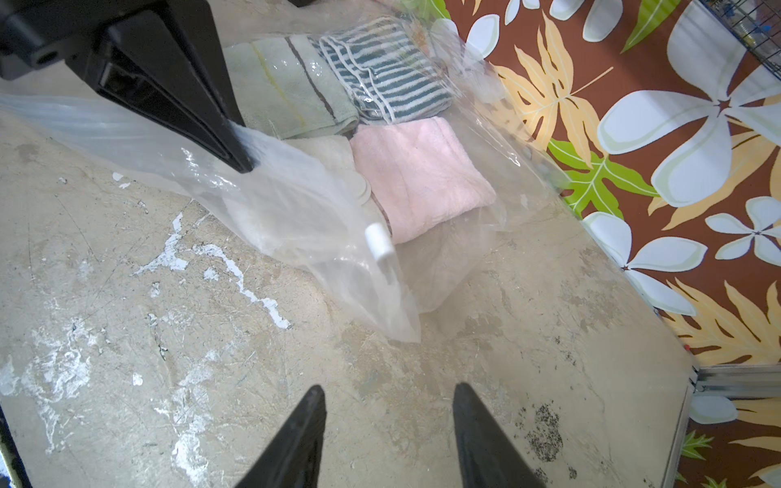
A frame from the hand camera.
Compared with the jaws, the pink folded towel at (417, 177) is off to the right.
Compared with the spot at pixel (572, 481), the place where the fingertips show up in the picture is higher.
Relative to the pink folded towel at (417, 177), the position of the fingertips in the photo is lower.
